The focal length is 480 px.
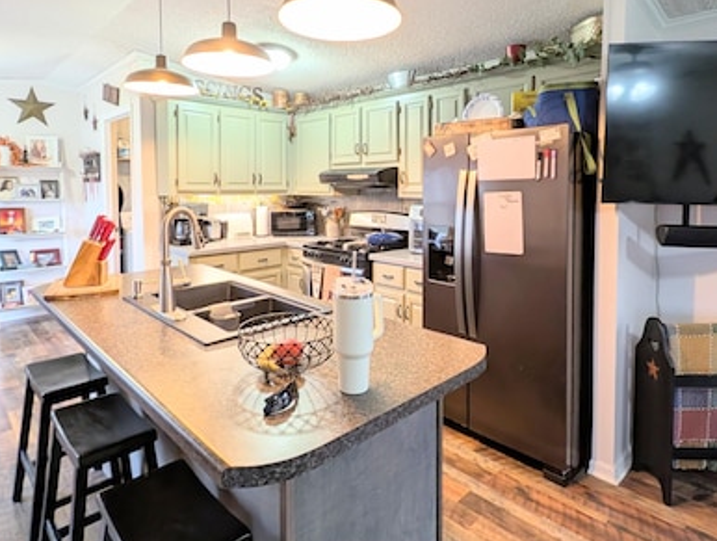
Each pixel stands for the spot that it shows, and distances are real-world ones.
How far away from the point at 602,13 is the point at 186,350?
7.75 ft

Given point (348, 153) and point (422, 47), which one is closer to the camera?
point (422, 47)

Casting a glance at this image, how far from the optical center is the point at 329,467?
1290 millimetres

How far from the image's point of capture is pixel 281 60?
3.06m

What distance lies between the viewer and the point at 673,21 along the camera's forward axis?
240cm

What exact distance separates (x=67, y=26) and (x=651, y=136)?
3.48 m

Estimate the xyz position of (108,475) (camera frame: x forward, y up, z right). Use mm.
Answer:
(2541, -988, -1241)

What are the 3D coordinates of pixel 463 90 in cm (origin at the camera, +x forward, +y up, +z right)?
(321, 127, 74)

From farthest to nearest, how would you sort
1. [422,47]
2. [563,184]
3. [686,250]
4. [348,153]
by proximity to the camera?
[348,153]
[422,47]
[686,250]
[563,184]

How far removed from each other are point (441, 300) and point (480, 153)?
0.87m

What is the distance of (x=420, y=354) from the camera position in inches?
60.6

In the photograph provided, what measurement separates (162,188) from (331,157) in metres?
1.47

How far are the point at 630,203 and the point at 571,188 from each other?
1.03 ft

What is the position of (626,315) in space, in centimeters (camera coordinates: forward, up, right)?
(240, -20, 131)

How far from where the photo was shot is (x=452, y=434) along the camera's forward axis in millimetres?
2926

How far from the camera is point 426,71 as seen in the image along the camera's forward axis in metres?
3.48

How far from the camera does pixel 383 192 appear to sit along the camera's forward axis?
4.23m

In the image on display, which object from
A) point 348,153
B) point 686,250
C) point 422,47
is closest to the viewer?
point 686,250

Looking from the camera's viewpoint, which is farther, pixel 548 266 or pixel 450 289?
pixel 450 289

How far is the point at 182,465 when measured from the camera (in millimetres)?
1470

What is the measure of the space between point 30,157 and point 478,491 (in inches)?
200

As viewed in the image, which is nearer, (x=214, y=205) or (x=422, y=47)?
(x=422, y=47)

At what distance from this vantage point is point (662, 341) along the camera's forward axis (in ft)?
7.68
